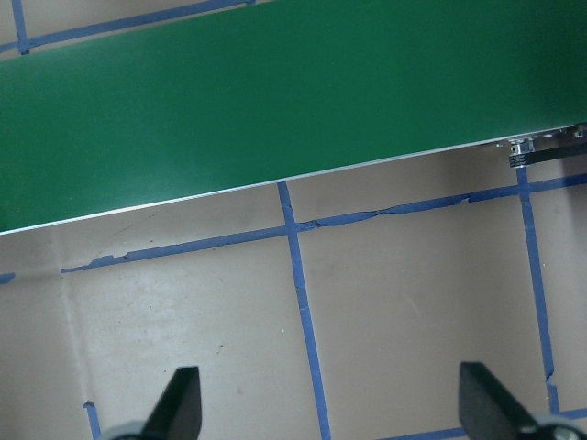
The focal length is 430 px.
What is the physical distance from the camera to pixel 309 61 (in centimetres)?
36.2

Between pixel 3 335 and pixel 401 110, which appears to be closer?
pixel 401 110

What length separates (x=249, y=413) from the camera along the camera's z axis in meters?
0.458

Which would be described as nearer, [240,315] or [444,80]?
[444,80]

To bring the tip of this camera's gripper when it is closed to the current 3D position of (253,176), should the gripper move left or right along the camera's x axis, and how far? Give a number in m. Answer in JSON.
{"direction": "left", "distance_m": 0.047}

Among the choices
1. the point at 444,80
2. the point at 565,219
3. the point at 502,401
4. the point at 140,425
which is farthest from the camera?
the point at 140,425

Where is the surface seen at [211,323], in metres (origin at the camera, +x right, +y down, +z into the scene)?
(-0.089, 0.110, 0.454)

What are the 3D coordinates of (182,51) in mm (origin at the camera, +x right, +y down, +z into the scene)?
(-97, -145, 366)

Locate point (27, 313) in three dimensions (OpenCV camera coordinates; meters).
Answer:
(-0.290, 0.102, 0.461)

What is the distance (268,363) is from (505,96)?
13.45 inches

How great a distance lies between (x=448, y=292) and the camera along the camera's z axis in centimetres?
44.0

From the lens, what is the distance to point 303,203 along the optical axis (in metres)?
0.441

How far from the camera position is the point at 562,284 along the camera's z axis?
0.435m

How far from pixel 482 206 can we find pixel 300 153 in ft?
0.668

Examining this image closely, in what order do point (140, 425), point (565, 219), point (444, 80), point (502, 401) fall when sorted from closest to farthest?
point (502, 401) < point (444, 80) < point (565, 219) < point (140, 425)

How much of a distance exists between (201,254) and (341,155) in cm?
18.7

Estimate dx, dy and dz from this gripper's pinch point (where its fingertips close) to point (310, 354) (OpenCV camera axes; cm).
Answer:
(0.4, 8.4, 29.1)

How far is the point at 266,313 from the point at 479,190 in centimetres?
25.3

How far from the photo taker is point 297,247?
44.4 cm

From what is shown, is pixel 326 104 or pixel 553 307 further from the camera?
pixel 553 307

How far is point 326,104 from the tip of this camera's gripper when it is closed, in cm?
25.5

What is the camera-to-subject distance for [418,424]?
0.451m

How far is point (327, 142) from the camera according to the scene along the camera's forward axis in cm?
36.1

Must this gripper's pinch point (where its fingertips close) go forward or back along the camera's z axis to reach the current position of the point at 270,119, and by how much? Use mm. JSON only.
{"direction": "forward", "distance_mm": 204}

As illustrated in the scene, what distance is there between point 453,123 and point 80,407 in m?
0.479

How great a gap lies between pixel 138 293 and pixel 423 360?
12.17 inches

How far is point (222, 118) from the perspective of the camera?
36.7cm
